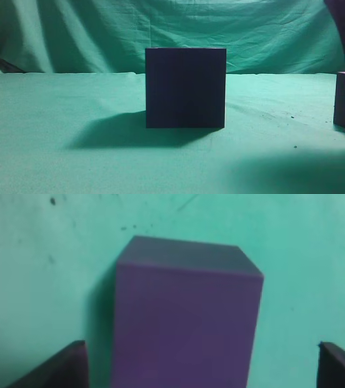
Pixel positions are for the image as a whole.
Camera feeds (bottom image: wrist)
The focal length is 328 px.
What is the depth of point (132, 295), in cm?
11.9
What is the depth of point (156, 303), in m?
0.12
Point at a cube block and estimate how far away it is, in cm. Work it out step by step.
Location: (182, 332)
Edges: (114, 315), (255, 326)
Size in the image = sqrt((255 - 114)^2 + (326 - 315)^2) = 141 px
True size ≈ 5.4 cm
Depth = focal length * true size / size in the image = 328 * 5.4 / 141 = 12.6 cm
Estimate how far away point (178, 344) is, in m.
0.13
